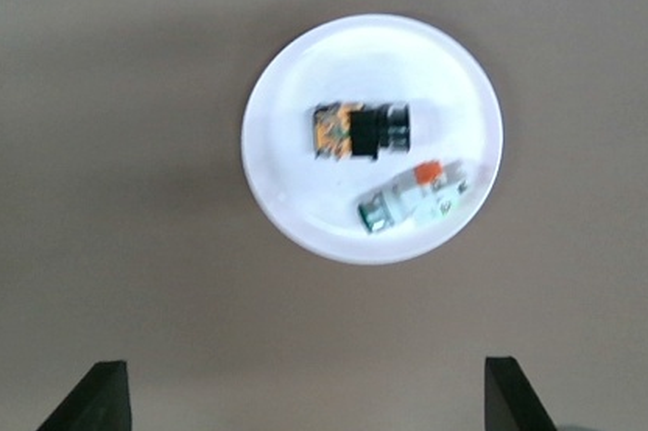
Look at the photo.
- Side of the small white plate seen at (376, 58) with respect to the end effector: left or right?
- Right
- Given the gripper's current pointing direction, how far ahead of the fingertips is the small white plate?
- 27.2 cm
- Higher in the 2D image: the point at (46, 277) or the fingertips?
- The point at (46, 277)
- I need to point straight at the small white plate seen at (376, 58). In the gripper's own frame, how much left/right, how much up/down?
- 3.5 cm to the right; 9.3 cm up
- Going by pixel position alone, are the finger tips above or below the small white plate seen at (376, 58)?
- Below
